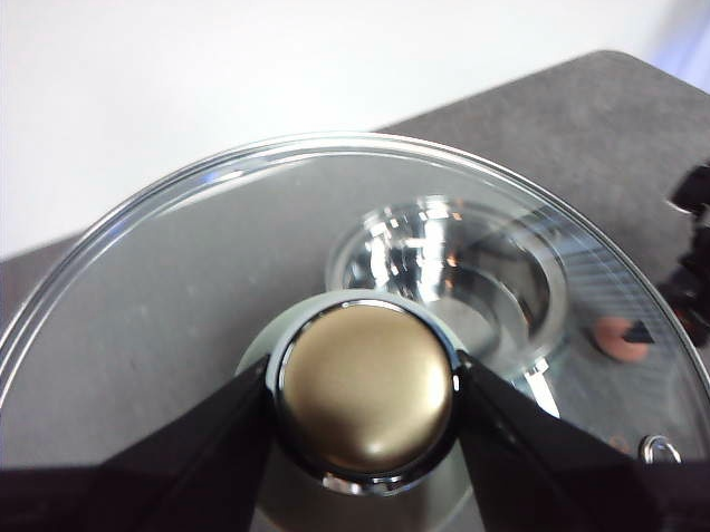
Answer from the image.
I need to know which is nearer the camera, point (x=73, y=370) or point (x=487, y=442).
That's point (x=487, y=442).
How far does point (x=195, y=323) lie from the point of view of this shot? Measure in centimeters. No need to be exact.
59 centimetres, roughly.
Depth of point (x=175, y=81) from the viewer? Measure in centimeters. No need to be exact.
70 centimetres.
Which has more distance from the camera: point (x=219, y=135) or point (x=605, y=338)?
Looks like point (x=219, y=135).
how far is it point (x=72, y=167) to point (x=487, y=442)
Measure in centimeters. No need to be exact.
Roughly 76 centimetres in a straight line.
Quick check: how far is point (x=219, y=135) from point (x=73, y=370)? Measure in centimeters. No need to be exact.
About 40 centimetres.
